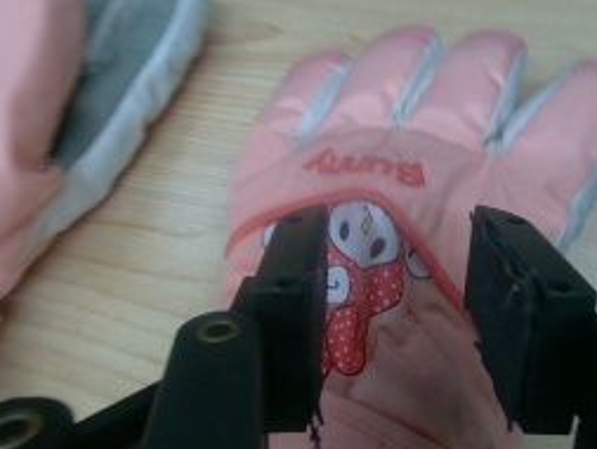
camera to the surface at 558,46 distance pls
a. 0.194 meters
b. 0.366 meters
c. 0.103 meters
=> a.
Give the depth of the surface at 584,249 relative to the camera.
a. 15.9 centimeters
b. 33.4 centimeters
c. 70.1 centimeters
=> a.
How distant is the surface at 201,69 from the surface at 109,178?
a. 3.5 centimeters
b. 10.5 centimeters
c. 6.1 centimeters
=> c.
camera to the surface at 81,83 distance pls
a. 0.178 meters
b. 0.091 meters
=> a.
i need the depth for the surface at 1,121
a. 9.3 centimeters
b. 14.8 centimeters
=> b.
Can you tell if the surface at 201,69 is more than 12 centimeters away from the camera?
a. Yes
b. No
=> a.
